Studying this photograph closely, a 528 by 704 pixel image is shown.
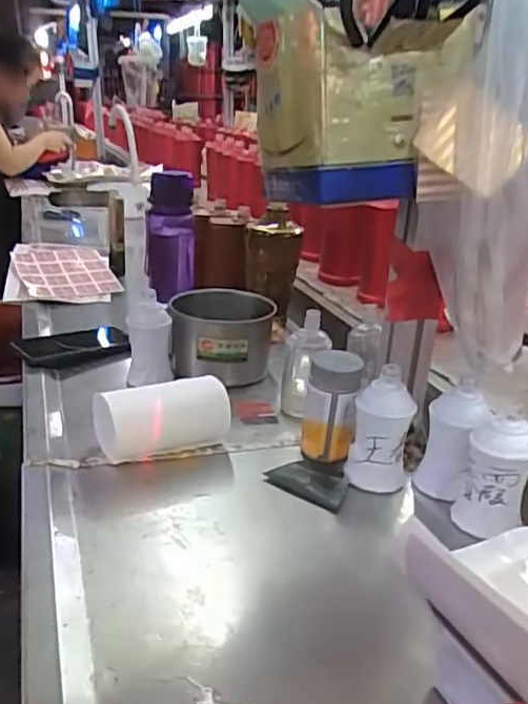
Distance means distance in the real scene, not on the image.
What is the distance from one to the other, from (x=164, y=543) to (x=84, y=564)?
0.226 ft

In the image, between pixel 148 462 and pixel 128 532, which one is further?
pixel 148 462

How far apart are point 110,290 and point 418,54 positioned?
786 millimetres

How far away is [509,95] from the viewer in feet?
1.669

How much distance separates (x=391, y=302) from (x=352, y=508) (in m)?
0.207

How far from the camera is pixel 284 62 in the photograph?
526mm

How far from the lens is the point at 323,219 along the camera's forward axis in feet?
4.054

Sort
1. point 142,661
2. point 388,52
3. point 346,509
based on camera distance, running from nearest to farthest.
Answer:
point 142,661 < point 388,52 < point 346,509

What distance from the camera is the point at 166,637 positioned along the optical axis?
41.8 cm

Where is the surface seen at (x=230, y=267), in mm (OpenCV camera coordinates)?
(-60, -146, 1131)

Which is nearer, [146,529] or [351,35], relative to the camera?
[351,35]

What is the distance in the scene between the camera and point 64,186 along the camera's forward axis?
2.311 meters

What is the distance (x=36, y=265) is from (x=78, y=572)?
2.715ft

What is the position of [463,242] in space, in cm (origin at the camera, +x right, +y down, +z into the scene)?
(15.9, -8.7, 53.3)

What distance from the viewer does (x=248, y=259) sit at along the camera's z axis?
3.445 ft

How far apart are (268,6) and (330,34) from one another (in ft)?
0.288

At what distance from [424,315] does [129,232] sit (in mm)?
1397

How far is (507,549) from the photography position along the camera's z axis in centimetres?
42.1

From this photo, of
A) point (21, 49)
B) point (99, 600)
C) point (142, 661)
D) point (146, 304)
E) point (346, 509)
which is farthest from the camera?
point (21, 49)

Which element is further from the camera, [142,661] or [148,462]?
[148,462]

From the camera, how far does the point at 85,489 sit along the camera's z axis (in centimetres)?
58.3

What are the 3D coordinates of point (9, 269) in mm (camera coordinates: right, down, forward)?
(-463, -149, 1143)

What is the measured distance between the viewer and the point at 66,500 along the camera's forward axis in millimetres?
557
